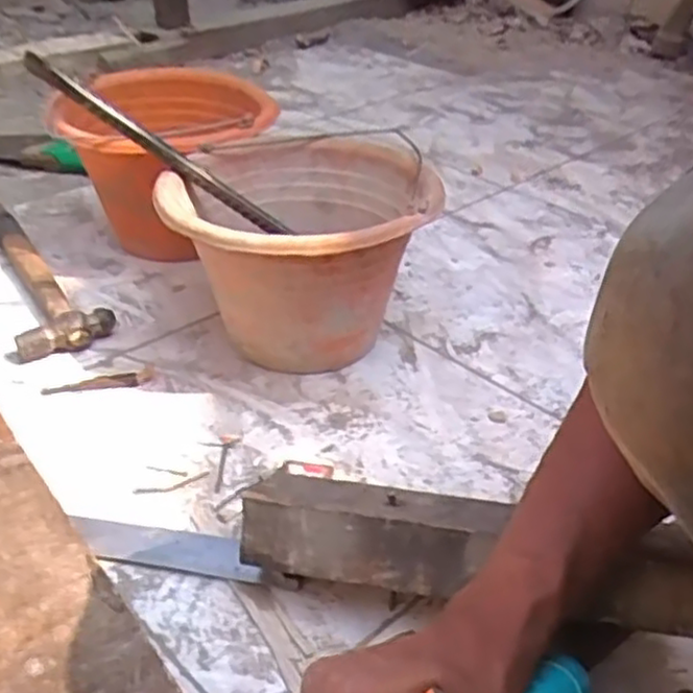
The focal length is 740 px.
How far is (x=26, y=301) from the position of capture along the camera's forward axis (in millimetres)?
805

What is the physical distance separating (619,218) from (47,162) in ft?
2.675

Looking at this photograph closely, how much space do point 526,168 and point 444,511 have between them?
0.801m

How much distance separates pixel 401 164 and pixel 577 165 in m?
0.532

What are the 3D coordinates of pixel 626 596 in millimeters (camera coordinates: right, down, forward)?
(166, 148, 427)

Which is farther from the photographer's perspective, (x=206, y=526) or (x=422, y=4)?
(x=422, y=4)

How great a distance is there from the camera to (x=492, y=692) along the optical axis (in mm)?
296

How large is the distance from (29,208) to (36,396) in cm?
40.4

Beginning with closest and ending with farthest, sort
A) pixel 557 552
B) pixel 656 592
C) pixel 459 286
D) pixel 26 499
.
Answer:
pixel 557 552 → pixel 656 592 → pixel 26 499 → pixel 459 286

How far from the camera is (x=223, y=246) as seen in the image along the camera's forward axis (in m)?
0.608

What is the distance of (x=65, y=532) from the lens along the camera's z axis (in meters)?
0.477

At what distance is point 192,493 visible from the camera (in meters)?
0.579

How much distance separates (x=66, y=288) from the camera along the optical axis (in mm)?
841

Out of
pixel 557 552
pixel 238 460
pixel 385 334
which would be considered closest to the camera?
pixel 557 552

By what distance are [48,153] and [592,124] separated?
2.910ft

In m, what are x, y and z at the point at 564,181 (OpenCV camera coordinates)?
(0.320, -0.239, 1.125)

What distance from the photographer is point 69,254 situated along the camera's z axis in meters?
0.908

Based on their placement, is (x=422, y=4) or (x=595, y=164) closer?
(x=595, y=164)

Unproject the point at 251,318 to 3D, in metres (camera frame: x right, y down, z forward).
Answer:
(-0.087, -0.023, 0.685)

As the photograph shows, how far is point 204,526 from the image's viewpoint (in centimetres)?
55.4

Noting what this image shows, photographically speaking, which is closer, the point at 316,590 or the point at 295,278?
the point at 316,590

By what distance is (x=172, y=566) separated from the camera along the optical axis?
1.714ft

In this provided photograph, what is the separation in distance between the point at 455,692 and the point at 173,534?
0.310 meters
